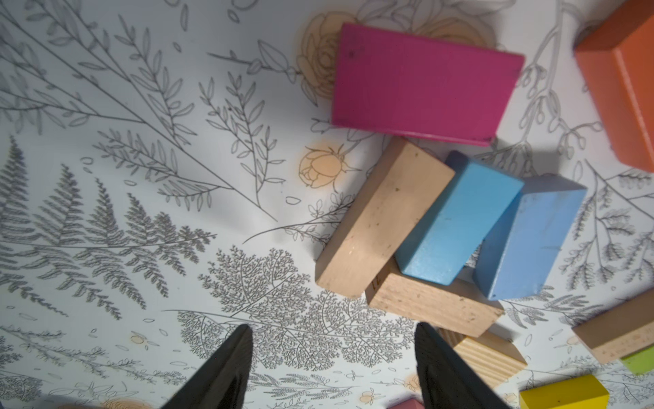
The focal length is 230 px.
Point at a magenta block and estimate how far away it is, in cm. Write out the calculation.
Pixel: (425, 85)
Endpoints: (335, 73), (507, 103)
Apparent size = √((507 − 335)² + (103 − 73)²) = 175 px
Actual size ≈ 6.0 cm
Distance = focal length × actual size ÷ apparent size = 230 × 6.0 ÷ 175 = 7.9 cm
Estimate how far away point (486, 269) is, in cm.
12.1
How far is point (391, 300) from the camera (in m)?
0.12
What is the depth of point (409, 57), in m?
0.07
